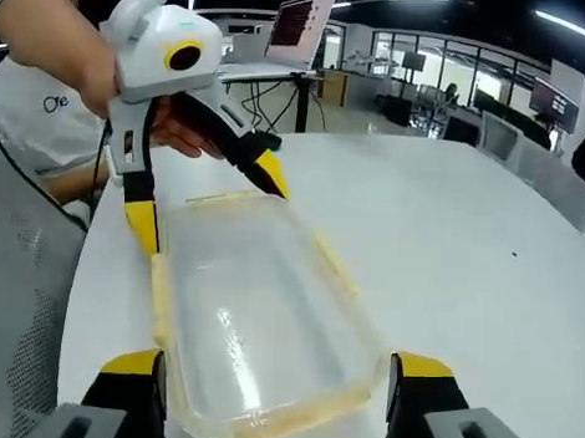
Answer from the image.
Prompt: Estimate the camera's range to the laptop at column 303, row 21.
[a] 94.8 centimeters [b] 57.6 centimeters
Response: [b]

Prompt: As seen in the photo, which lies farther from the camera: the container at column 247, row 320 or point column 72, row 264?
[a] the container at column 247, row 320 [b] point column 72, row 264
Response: [b]

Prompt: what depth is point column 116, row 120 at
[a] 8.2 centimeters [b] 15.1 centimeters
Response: [b]

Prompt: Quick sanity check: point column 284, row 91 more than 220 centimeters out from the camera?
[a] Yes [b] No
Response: [a]

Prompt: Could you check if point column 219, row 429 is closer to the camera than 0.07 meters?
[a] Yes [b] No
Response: [b]

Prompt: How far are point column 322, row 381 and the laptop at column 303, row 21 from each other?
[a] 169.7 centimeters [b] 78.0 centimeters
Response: [b]

